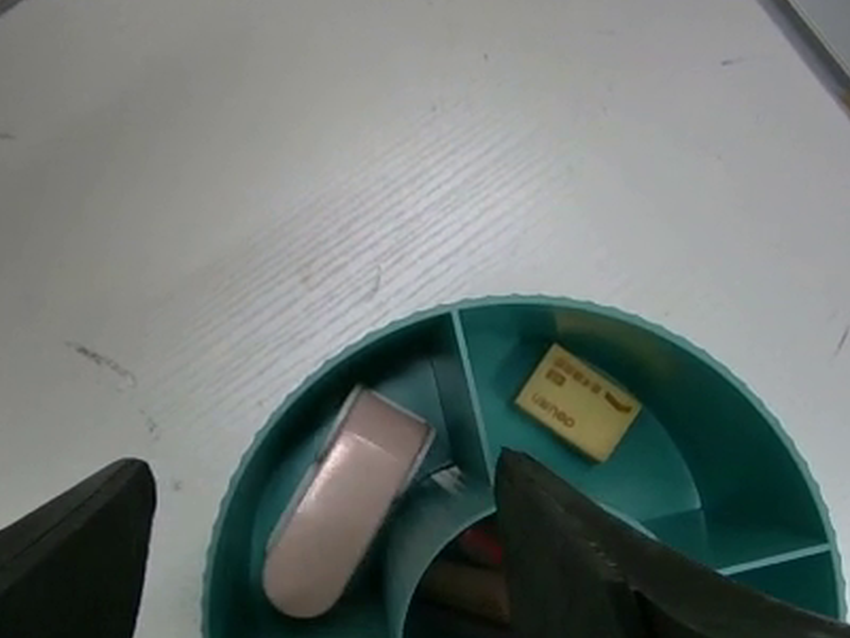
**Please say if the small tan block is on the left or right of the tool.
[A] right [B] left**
[A]

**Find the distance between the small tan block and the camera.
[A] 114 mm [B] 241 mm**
[B]

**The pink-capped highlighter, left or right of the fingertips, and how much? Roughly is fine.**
right by 8 mm

